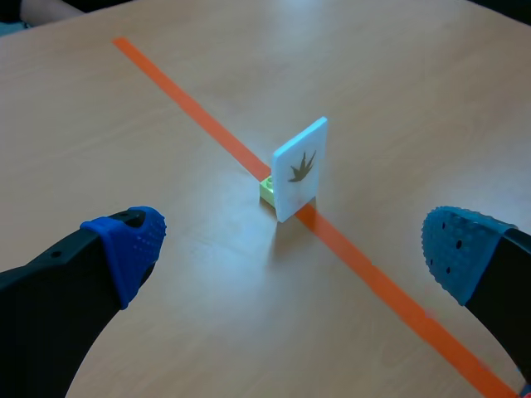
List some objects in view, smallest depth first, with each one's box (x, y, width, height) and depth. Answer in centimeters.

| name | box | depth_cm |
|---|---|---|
| orange tape strip | [113, 38, 405, 360] | 25.8 |
| white square tile | [271, 118, 57, 104] | 26.0 |
| green toy brick | [260, 176, 15, 31] | 29.6 |

